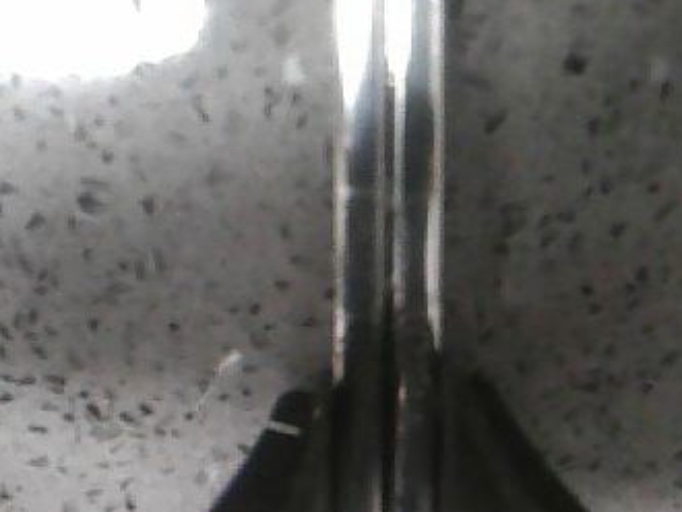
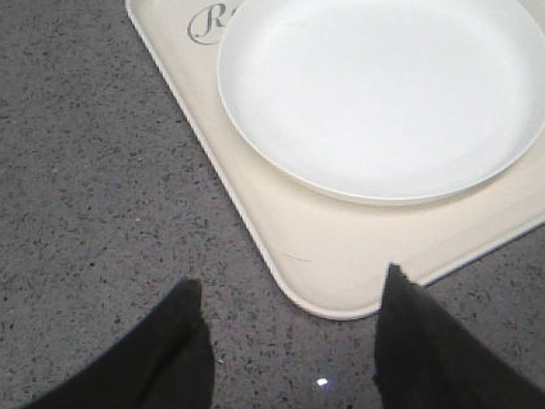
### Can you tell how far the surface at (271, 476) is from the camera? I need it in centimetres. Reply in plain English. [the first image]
The distance from the camera to the surface at (271, 476) is 9.3 centimeters.

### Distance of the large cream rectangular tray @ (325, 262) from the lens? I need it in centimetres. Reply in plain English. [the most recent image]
The large cream rectangular tray @ (325, 262) has a depth from the camera of 30.0 centimeters.

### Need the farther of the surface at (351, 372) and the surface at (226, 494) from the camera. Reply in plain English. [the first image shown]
Of the surface at (351, 372) and the surface at (226, 494), the one sitting further away is the surface at (351, 372).

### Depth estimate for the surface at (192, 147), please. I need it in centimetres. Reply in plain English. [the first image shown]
The surface at (192, 147) appears at a camera distance of 11.0 centimeters.

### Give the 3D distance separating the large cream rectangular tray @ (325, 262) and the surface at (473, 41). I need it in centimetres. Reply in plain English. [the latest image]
The actual distance between the large cream rectangular tray @ (325, 262) and the surface at (473, 41) is close to 16.9 centimeters.

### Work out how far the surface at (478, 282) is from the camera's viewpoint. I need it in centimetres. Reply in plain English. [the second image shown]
The range from the camera to the surface at (478, 282) is 28.9 centimeters.

